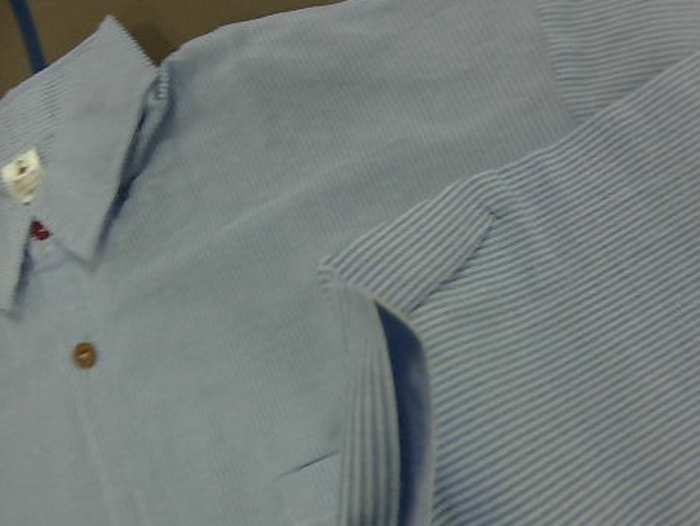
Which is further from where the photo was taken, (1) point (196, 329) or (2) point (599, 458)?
(1) point (196, 329)

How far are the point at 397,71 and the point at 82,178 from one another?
16.5 centimetres

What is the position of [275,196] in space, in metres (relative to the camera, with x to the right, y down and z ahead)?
(-0.034, -0.030, 0.325)

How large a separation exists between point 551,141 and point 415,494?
0.560ft

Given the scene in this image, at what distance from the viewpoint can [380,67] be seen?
31.1 centimetres

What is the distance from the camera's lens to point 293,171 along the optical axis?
0.322m

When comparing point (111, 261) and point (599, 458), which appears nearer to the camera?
point (599, 458)

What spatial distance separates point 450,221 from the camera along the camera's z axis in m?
0.269

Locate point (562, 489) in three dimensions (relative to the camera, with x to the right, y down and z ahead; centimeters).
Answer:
(6.9, 7.4, 23.7)

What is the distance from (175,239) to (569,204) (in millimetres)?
179

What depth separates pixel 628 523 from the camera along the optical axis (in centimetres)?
23.3

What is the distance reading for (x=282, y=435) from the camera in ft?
1.020

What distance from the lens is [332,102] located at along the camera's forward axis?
1.040ft

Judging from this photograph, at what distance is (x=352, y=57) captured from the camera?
12.43 inches

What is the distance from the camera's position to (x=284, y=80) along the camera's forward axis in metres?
0.328

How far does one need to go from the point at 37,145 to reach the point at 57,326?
9.8 cm

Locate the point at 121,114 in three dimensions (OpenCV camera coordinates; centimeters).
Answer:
(-11.3, -7.3, 34.6)

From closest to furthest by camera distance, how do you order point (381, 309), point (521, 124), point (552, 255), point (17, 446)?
point (381, 309) < point (552, 255) < point (521, 124) < point (17, 446)

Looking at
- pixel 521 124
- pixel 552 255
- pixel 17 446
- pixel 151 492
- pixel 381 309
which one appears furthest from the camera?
pixel 17 446

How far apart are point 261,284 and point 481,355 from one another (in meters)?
0.113

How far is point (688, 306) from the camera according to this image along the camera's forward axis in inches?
10.30

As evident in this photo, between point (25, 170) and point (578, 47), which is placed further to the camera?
point (25, 170)

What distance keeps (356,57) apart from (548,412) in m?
0.169
